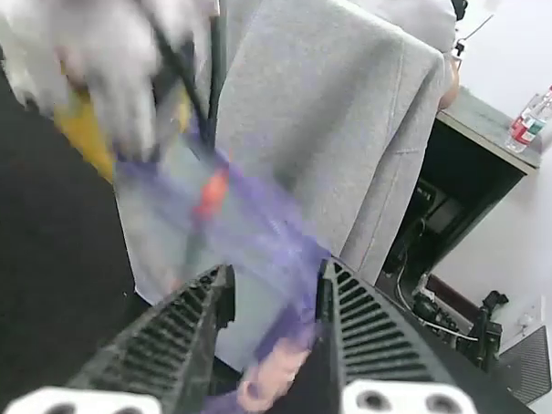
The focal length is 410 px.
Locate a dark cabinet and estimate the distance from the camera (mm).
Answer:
(455, 189), 1502 mm

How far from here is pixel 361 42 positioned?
20.23 inches

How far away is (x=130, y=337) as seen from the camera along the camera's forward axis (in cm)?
9.2

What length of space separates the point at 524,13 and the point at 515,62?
16.8 cm

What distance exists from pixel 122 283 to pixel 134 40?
9.19 inches

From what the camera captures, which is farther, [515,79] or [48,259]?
[515,79]

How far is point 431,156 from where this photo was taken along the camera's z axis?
1.49m

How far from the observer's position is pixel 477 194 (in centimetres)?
147.3

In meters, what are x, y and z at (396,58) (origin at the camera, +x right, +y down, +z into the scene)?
(0.147, -0.182, 0.510)

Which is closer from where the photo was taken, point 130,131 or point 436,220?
point 130,131

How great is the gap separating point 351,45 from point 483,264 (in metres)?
1.34

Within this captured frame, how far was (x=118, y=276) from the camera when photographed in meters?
0.34

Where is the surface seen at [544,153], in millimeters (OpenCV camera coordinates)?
(887, -177, 1390)

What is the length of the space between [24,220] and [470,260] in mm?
1599

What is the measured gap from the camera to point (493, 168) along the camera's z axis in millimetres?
1415

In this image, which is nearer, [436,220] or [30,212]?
[30,212]

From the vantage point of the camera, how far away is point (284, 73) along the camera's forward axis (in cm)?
54.8

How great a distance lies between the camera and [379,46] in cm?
51.1
